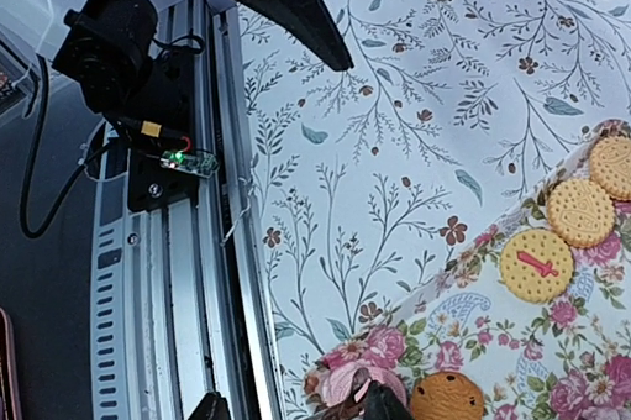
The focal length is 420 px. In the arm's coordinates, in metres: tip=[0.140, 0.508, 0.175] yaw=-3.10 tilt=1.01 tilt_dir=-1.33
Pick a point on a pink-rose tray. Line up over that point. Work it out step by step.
Pink-rose tray: at (585, 374)
Where the gripper would land: (389, 400)
Gap right in the picture ≈ 0.121 m
Gap up in the picture ≈ -0.005 m (measured in the arm's xy plane; from this camera angle, the point appears above the landing spot)
Picture right, in the arm's axes = (cos(yaw), sin(yaw)) = (cos(-3.10), sin(-3.10)) = (-0.999, -0.042)
Picture up, in the arm's axes = (-sin(yaw), cos(yaw)) = (0.042, -0.999)
Move = gap right × picture right + gap up × picture up = 0.121 × (-0.999, -0.042) + (-0.005) × (0.042, -0.999) = (-0.121, 0.000) m
New position = tip + move = (0.140, 0.508) + (-0.121, 0.000) = (0.019, 0.508) m
Length of the move = √((-0.121)² + 0.000²) = 0.121 m
Lined up before the move (within 0.02 m)? 0.121 ≥ 0.02, so no
